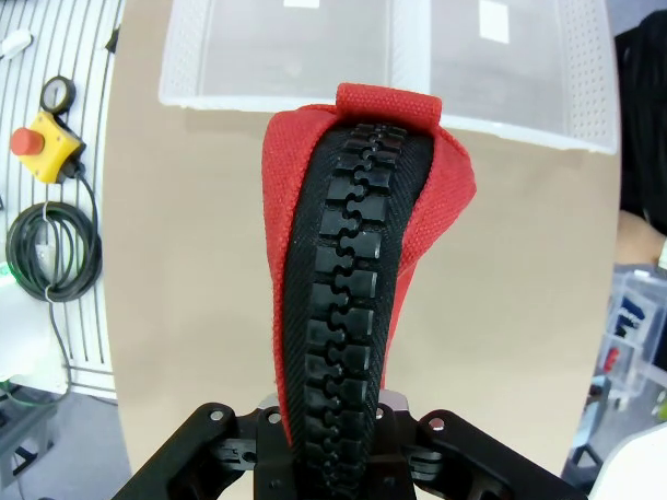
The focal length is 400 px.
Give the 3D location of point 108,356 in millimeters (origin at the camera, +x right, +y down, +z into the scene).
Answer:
(-339, 158, 518)

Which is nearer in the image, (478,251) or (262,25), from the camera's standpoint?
(262,25)

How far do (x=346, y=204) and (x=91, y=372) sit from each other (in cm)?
61.8

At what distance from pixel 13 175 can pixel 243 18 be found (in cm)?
44.2

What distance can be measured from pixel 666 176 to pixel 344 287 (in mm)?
553

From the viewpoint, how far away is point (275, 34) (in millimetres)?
354

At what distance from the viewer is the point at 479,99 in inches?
14.75

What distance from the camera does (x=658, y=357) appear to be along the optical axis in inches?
51.62

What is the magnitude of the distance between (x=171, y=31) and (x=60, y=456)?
1804mm

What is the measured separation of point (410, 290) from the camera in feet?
1.304

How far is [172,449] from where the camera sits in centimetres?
8.7

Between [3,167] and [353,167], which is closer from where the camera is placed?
[353,167]

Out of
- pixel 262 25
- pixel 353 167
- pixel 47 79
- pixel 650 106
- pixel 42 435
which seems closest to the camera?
pixel 353 167

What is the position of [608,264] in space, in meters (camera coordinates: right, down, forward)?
(0.342, 0.016, 0.412)

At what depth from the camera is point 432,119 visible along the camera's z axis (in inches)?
3.67

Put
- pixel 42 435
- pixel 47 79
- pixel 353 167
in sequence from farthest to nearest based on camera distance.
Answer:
1. pixel 42 435
2. pixel 47 79
3. pixel 353 167

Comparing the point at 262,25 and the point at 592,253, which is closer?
the point at 262,25

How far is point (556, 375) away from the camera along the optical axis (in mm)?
426

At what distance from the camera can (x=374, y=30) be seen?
1.180ft

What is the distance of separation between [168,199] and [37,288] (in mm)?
297

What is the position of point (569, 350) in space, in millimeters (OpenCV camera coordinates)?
(293, 124, 423)

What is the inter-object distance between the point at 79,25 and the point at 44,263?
36.9cm

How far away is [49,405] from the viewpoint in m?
1.194
